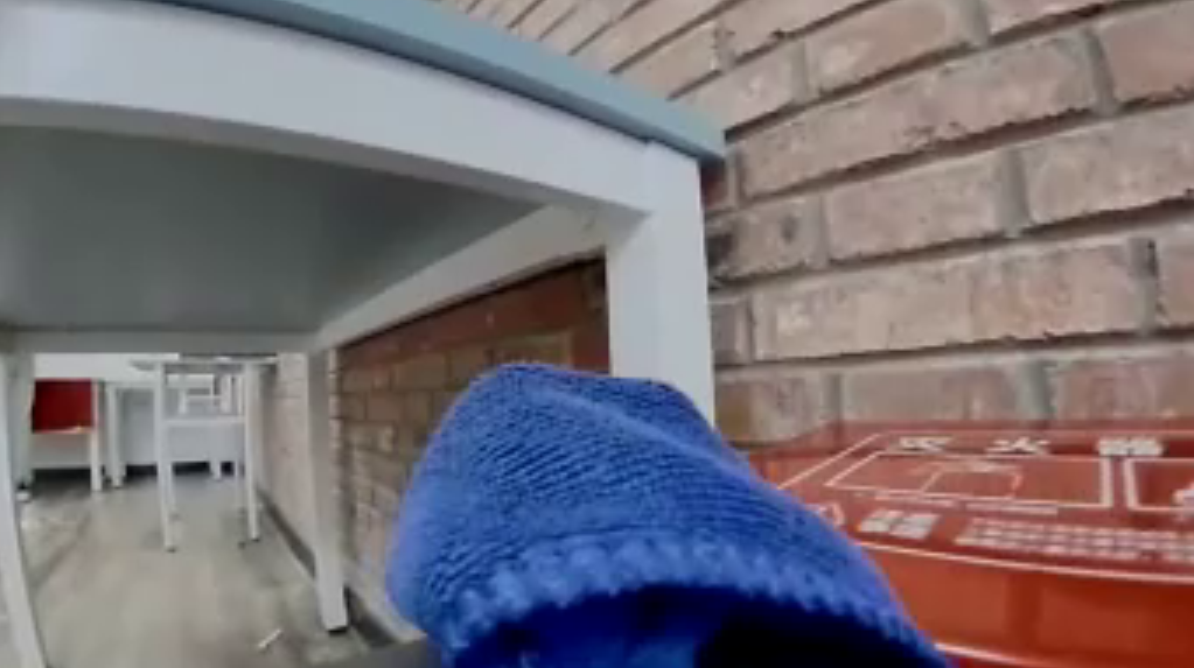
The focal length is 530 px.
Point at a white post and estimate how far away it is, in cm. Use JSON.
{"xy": [660, 285], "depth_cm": 33.6}
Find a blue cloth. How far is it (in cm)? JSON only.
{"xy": [582, 533], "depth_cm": 6.7}
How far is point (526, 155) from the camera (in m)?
0.27
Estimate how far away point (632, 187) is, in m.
0.33
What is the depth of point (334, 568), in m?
1.16
